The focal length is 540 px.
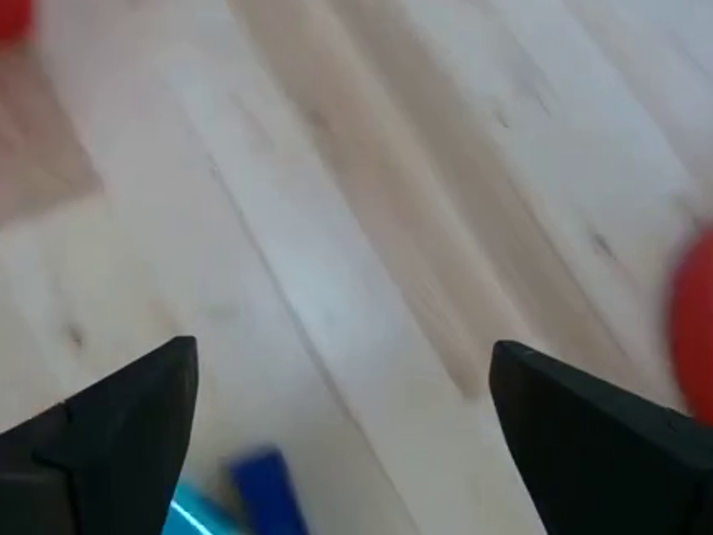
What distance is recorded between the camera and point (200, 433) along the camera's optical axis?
0.189 m

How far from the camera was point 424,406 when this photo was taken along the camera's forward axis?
217 mm

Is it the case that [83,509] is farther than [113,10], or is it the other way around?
[113,10]

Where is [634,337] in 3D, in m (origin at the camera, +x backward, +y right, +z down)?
(-0.256, 0.124, 0.031)

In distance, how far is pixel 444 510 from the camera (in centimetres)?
20.7

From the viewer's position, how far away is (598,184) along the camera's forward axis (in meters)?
0.276

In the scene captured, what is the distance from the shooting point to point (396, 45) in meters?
0.267

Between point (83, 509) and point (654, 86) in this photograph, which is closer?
point (83, 509)

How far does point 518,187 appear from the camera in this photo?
0.262 meters

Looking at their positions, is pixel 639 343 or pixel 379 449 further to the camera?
pixel 639 343

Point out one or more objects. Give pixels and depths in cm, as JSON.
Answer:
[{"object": "blue stick", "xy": [270, 502], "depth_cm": 16.1}]

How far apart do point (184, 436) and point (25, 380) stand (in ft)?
0.392

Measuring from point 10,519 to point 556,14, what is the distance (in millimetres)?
335

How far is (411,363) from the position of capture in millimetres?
221

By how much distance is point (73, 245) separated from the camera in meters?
0.195

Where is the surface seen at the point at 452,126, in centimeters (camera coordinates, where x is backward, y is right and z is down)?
(-26.2, 4.5, -6.7)

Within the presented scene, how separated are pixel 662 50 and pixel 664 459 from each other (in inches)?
12.52

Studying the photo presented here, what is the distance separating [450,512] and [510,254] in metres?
0.112
